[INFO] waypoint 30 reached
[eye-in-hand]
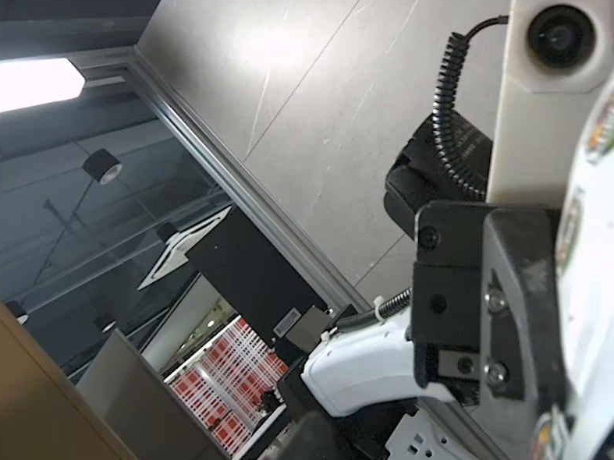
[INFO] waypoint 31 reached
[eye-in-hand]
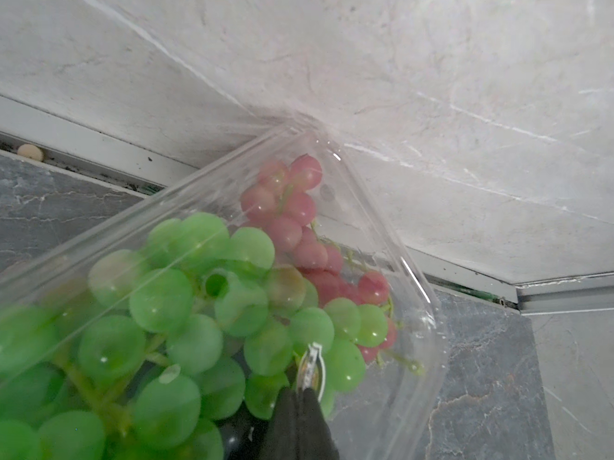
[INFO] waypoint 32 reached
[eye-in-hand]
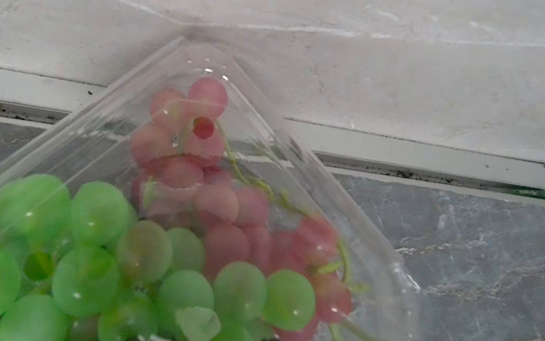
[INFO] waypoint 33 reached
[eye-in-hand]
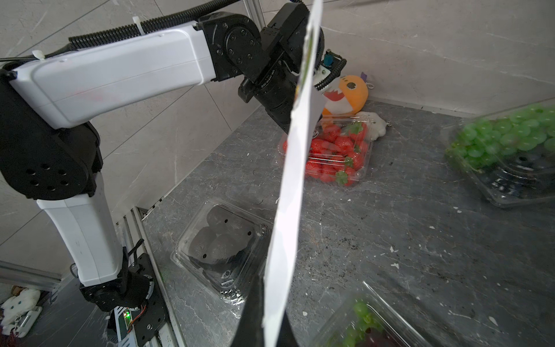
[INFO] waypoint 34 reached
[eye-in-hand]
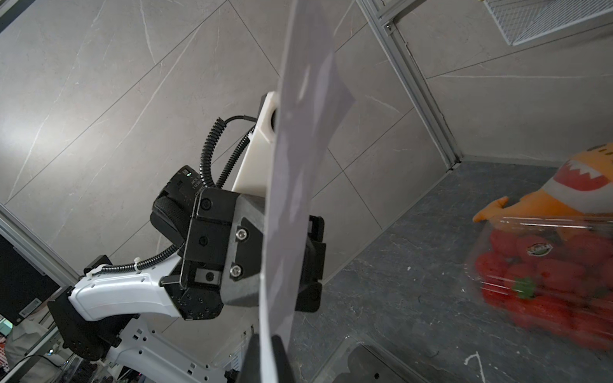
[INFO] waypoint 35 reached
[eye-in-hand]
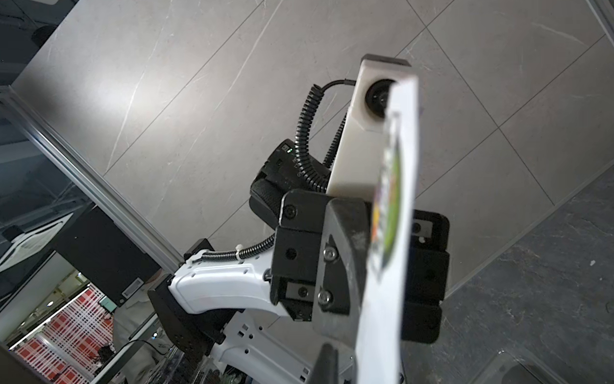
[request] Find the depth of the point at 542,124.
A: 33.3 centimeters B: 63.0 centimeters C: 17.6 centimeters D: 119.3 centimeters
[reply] B
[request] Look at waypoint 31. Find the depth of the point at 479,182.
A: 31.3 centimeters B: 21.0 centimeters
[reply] B
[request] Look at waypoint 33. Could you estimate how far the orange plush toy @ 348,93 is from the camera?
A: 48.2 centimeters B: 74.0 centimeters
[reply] A
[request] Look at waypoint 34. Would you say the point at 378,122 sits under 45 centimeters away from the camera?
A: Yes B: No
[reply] B
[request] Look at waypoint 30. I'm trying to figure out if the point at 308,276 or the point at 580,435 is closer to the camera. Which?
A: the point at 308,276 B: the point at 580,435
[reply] B
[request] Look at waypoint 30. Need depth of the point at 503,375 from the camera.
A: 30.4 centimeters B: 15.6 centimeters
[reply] B
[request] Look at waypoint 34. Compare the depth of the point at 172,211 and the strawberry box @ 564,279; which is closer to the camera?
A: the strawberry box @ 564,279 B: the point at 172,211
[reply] B
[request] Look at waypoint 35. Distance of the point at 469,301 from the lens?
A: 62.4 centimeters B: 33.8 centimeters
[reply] A
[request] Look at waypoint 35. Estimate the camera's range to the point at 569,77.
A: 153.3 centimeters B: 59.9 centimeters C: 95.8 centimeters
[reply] B
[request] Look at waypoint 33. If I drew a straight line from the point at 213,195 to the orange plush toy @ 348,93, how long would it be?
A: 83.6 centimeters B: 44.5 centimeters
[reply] B
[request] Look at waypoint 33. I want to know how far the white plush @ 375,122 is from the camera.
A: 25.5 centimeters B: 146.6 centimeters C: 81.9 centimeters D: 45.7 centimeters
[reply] D
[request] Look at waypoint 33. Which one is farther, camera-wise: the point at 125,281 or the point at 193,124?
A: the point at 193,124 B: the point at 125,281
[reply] A
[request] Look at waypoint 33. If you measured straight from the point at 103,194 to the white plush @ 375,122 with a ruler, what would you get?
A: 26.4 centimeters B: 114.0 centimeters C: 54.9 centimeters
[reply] C
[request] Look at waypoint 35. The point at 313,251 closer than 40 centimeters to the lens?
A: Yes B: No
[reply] A
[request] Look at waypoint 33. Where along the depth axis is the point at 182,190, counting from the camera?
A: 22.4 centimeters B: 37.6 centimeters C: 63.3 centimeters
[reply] C
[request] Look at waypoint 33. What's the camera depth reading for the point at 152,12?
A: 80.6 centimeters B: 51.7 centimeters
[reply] B
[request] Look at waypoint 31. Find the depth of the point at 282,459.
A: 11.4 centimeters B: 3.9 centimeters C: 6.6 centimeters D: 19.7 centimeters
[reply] C
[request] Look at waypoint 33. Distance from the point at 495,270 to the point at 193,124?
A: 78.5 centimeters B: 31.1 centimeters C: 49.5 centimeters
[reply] A
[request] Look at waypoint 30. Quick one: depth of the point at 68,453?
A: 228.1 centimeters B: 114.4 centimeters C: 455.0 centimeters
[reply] A
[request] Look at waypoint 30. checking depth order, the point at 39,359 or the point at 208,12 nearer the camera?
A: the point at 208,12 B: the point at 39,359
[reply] A
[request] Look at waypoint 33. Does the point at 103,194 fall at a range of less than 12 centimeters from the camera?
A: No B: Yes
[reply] A
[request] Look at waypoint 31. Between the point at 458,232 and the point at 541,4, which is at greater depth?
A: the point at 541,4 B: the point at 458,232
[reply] B
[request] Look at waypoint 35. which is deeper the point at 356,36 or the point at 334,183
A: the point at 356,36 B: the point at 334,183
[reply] A
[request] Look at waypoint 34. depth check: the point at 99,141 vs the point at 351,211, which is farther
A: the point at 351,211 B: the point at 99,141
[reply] A
